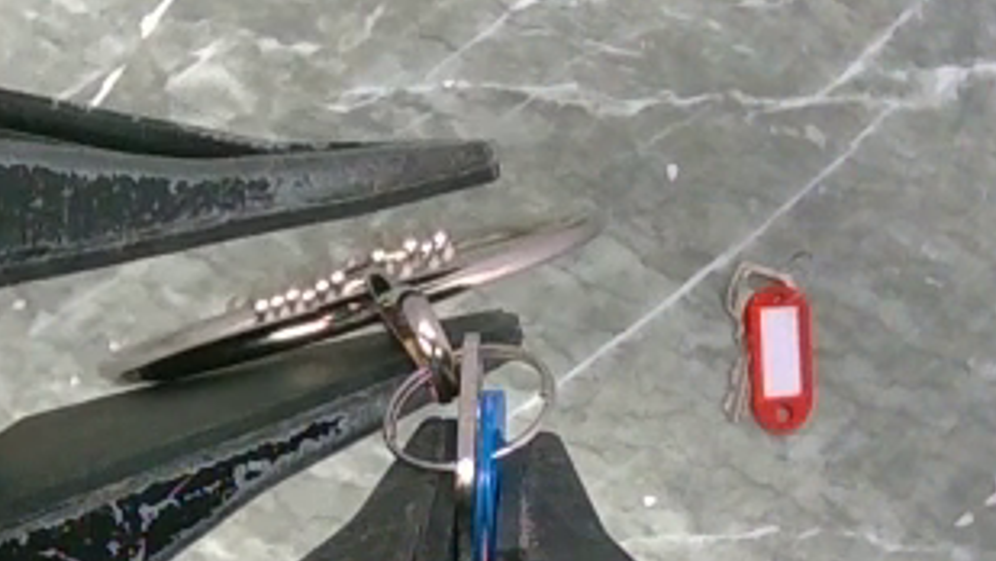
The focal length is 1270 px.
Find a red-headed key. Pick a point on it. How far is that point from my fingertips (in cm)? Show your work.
Where the fingertips would meet: at (519, 440), depth: about 14.9 cm
Red-headed key: at (775, 314), depth: about 42.3 cm
Forward = object depth - fingertip depth = 42.3 - 14.9 = 27.4 cm
Right of the fingertips: about 7.9 cm
Down from the fingertips: about -1.1 cm
Straight-line distance = sqrt(forward^2 + right^2 + down^2) = sqrt(27.4^2 + 7.9^2 + (-1.1)^2) = 28.5 cm
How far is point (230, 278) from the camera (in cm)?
38.2
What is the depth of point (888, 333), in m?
0.440
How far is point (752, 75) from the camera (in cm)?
43.0
